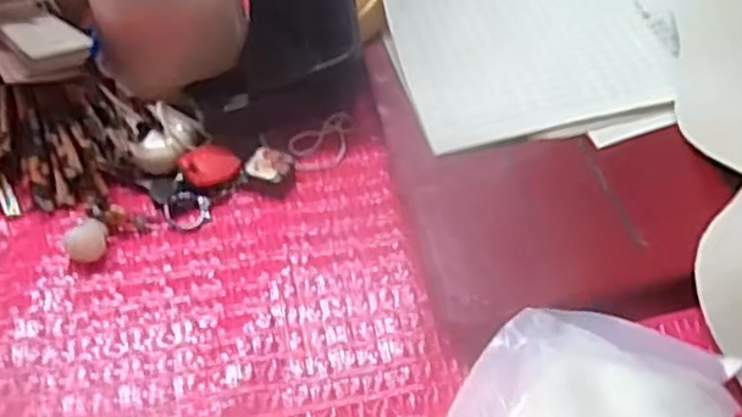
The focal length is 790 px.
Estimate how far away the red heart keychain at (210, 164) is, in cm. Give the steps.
Opposite edges: (178, 166), (242, 166)
True size ≈ 3.9 cm
Apparent size = 242 - 178 = 64 px
Distance from the camera = focal length × true size / apparent size = 790 × 3.9 / 64 = 48.1 cm
